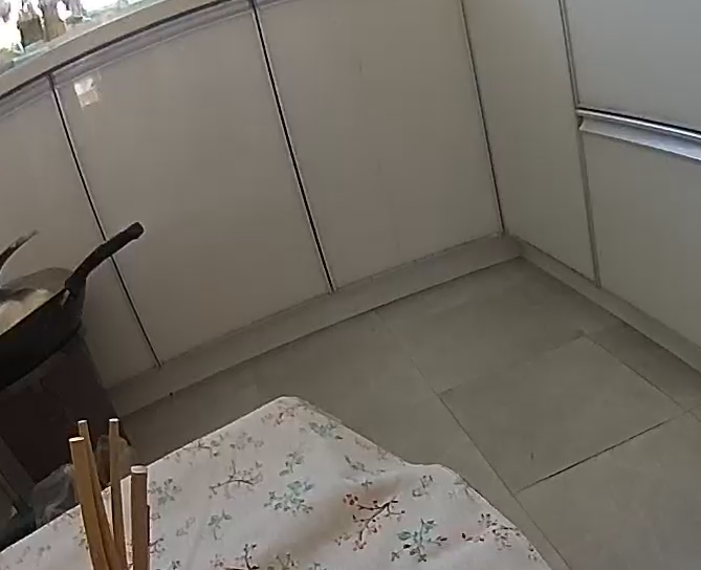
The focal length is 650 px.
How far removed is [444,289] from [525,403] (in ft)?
1.66

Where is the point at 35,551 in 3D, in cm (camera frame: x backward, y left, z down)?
(-57.9, 34.7, 24.5)

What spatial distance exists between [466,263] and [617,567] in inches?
35.45

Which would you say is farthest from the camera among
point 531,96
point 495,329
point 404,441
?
point 495,329

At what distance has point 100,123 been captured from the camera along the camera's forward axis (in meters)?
1.18

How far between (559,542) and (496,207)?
87.0 cm

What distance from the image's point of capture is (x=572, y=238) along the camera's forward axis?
1.13 metres

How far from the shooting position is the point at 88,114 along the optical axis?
116.3 centimetres

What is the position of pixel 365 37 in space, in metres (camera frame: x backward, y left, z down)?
(-1.240, -0.004, -0.499)

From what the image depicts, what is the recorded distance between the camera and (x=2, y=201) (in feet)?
3.81

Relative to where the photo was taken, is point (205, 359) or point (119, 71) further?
point (205, 359)

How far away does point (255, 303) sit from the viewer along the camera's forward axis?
1374mm

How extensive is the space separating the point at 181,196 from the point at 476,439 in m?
0.74

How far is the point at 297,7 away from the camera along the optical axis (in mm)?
1193

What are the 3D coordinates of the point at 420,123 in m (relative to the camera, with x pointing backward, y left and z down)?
(-1.324, -0.131, -0.340)

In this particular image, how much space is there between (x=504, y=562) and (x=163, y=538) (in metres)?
0.31

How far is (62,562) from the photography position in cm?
54.8

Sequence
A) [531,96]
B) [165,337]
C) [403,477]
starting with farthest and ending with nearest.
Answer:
[165,337]
[531,96]
[403,477]

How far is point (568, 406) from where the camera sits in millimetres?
948

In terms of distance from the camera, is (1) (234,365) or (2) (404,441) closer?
(2) (404,441)

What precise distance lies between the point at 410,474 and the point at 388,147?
3.024ft

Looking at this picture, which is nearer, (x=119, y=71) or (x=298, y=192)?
(x=119, y=71)

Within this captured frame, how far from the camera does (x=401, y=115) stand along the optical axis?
1.31 m
